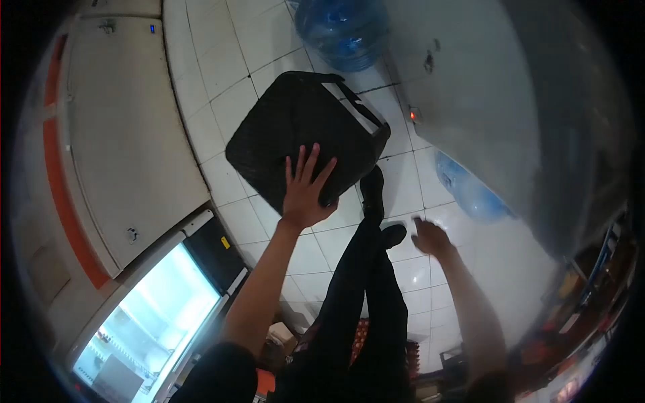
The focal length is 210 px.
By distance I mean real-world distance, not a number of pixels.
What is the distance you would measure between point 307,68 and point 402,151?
563mm

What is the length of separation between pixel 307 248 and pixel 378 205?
526 millimetres

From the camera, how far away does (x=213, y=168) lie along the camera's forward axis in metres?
1.12

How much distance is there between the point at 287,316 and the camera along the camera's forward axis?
1.48 metres

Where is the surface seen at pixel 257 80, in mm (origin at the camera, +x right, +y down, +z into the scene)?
(-341, -565, 851)

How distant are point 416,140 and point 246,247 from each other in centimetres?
128.8

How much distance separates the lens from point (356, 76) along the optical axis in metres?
0.76

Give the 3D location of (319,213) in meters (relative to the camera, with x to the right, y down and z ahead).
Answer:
(-0.020, 0.037, 0.461)

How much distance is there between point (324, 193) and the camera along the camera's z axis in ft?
1.52

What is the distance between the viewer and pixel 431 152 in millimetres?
822

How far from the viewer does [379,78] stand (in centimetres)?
75.2

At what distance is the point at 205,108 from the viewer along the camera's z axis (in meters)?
0.97

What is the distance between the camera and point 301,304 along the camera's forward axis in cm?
139.6

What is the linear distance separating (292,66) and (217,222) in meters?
1.01

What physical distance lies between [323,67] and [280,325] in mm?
1647

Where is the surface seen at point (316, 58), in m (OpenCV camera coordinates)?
(-0.049, -0.604, 0.761)

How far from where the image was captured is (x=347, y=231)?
109.9 cm
